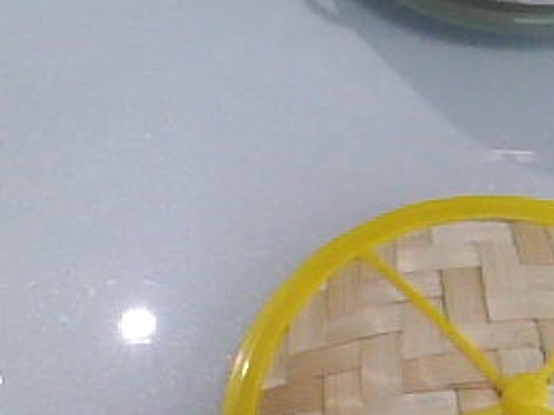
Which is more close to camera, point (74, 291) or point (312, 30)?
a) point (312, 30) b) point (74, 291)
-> b
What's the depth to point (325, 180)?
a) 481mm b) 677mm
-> a
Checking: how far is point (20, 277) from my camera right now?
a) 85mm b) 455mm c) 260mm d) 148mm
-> b
